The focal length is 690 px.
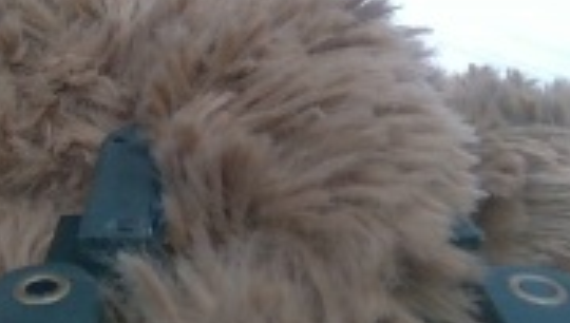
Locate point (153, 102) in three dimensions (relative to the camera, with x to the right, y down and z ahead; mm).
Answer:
(-18, -8, 94)

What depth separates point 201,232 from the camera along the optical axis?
81mm

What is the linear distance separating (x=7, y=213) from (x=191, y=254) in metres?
0.030

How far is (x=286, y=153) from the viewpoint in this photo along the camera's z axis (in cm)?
8.7

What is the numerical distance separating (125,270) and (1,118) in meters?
0.040

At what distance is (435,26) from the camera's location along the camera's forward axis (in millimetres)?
373

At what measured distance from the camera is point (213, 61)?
95 mm

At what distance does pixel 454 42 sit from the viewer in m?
0.359

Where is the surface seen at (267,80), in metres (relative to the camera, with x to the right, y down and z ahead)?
(-0.003, -0.011, 0.093)

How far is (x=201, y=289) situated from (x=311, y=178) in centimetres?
1.9

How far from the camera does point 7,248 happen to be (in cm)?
8.9

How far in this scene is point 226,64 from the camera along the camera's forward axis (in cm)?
9.5

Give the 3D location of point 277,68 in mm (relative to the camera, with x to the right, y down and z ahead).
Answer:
(-1, -13, 94)

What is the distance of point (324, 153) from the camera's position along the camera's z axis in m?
0.087

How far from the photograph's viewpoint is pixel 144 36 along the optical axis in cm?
10.5
